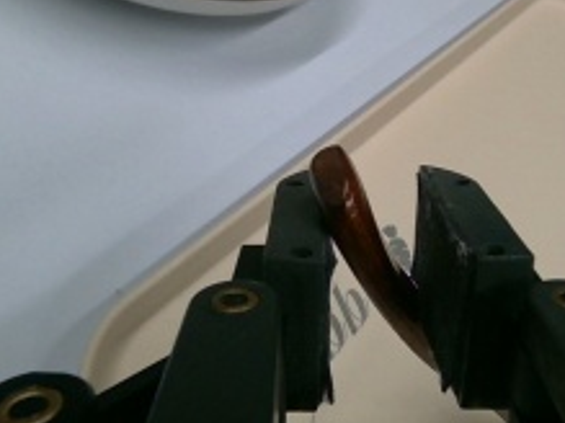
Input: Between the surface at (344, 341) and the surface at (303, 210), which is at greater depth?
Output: surface at (344, 341)
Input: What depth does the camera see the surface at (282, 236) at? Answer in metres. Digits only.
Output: 0.089
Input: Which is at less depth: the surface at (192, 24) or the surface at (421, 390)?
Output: surface at (421, 390)
